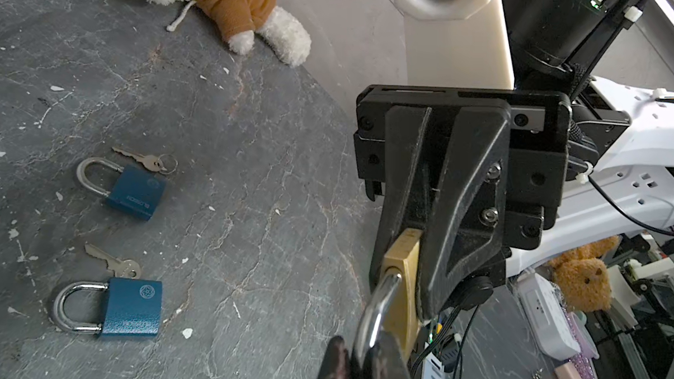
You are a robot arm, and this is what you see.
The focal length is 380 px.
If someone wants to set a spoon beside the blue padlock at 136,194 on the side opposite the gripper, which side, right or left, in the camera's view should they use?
left

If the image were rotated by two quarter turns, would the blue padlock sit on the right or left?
right

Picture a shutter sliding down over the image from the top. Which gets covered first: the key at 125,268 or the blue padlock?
the blue padlock

